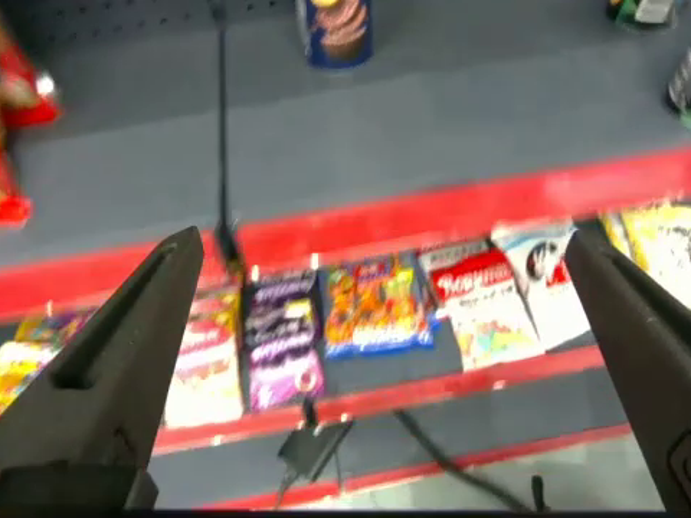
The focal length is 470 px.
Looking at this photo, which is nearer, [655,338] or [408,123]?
[655,338]

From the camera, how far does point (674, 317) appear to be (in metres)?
0.092

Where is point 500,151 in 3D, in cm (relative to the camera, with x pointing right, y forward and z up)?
(12.2, 36.7, 8.4)

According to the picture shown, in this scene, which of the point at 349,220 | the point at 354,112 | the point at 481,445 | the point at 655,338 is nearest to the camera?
the point at 655,338

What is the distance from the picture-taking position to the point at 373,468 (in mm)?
991

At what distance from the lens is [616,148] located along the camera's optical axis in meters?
0.359

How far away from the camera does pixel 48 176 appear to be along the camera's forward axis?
406mm

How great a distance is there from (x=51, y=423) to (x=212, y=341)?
2.215 feet

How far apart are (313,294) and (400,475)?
508 millimetres

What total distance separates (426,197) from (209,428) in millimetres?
509

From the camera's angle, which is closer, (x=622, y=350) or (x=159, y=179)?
(x=622, y=350)

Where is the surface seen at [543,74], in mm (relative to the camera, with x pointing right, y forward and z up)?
(177, 417, 165)

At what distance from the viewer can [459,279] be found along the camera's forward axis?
2.369 feet

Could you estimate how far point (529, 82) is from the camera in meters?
0.413

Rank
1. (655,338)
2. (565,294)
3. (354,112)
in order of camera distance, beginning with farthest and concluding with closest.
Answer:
1. (565,294)
2. (354,112)
3. (655,338)

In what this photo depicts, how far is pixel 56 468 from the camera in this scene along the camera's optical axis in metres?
0.064

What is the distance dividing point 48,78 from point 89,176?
13.9 cm

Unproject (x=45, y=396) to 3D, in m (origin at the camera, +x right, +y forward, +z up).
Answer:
(-0.049, 0.076, -0.022)

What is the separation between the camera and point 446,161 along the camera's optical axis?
36.6cm

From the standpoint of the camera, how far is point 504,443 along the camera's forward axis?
3.262ft

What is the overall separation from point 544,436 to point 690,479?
1046 millimetres

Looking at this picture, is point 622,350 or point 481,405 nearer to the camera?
point 622,350

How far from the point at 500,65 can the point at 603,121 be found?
109mm
